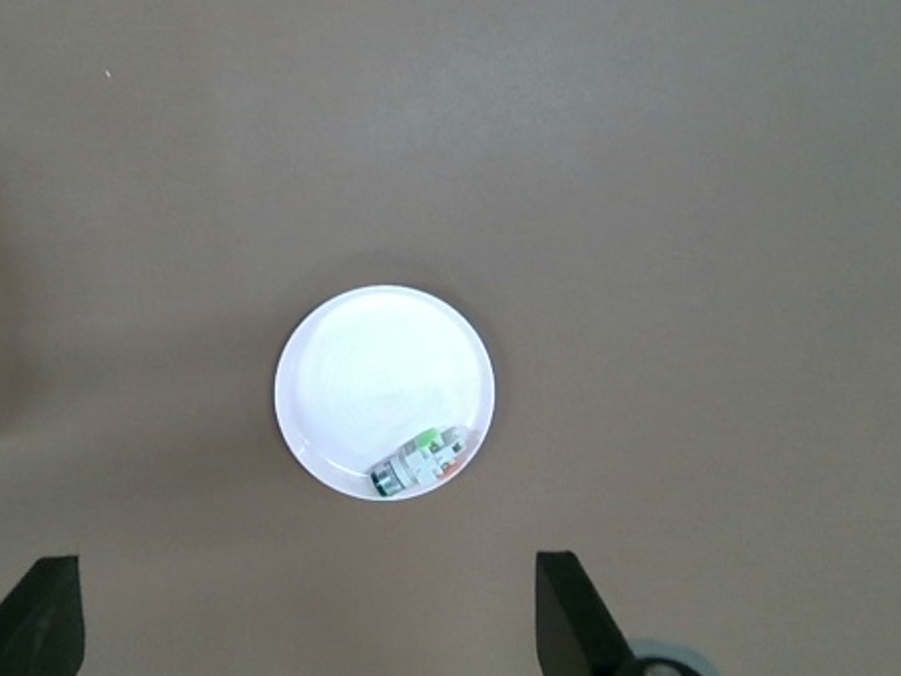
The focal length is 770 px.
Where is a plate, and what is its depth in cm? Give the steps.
Pixel: (383, 365)
Edges: (276, 392), (493, 392)
Apparent span = 493 - 276 = 217 px
Real span: about 18.4 cm
Depth = focal length * real span / apparent span = 770 * 18.4 / 217 = 65.3 cm
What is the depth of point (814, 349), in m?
0.66
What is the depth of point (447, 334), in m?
0.66
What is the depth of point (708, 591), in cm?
69.0
